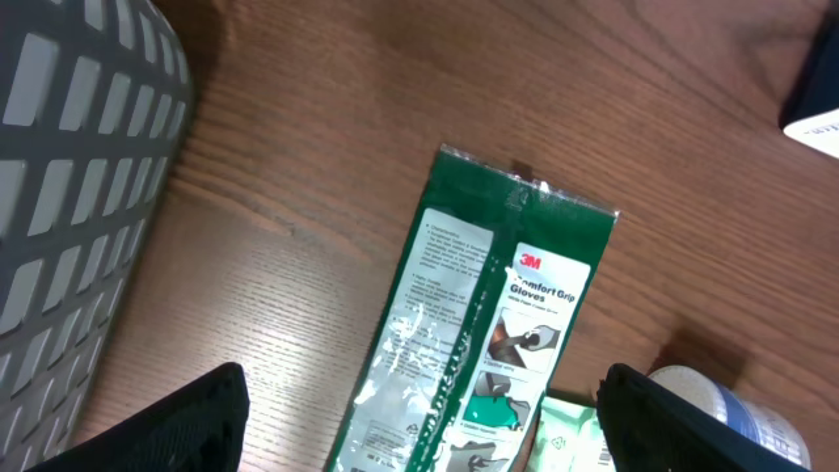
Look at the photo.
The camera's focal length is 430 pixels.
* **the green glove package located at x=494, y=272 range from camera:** 299 mm.
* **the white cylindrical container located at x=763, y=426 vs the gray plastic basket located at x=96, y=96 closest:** The gray plastic basket.
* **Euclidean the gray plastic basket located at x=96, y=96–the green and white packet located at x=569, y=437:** 348 mm.
